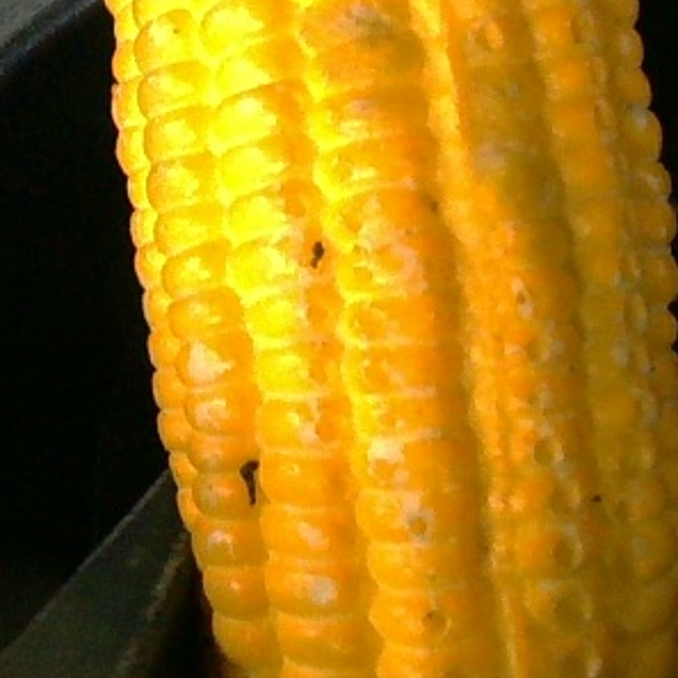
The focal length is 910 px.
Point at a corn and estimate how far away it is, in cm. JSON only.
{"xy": [402, 229], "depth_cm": 6.5}
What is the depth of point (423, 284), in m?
0.065
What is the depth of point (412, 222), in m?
0.065
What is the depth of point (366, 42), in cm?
6.7
